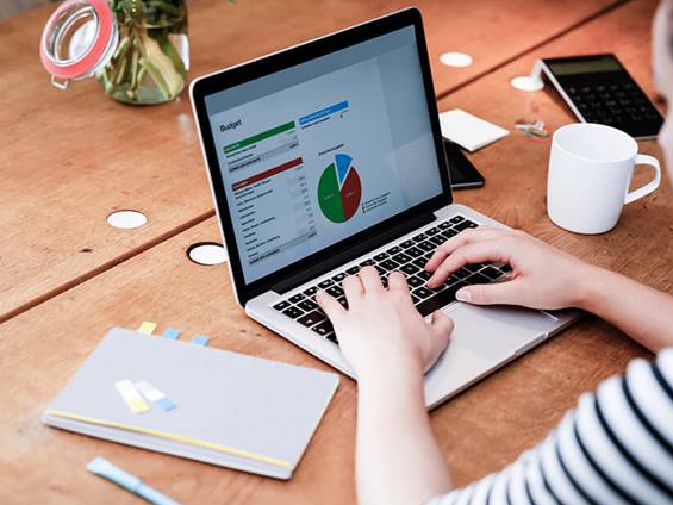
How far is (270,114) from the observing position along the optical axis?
1073 mm

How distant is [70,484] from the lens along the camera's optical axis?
0.86 metres

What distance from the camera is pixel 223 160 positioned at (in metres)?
1.04

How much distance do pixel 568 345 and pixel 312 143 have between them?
38cm

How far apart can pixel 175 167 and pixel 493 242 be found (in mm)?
528

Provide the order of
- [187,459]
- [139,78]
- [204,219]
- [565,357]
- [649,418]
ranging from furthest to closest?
[139,78] → [204,219] → [565,357] → [187,459] → [649,418]

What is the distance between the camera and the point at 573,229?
4.20ft

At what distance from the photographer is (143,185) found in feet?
4.44

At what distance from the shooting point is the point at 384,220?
1196 mm

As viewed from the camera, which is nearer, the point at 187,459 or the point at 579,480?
the point at 579,480

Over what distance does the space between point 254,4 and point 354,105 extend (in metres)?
0.86

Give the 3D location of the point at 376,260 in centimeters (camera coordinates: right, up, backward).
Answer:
(5, -1, -116)

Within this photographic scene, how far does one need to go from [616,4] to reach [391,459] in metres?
1.54

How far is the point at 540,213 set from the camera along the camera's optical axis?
1.33m

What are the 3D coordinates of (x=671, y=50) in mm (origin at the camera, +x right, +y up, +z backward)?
(255, 154, -702)

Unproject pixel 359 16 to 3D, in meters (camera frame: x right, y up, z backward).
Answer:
(0.05, 0.48, -1.89)

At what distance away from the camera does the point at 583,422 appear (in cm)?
68

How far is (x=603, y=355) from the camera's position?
3.46 ft

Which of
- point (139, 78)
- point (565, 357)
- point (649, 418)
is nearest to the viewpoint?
point (649, 418)

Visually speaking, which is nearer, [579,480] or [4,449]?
[579,480]

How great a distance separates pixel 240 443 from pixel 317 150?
1.28 feet

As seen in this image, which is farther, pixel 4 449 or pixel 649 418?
pixel 4 449

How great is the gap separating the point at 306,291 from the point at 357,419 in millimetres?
231
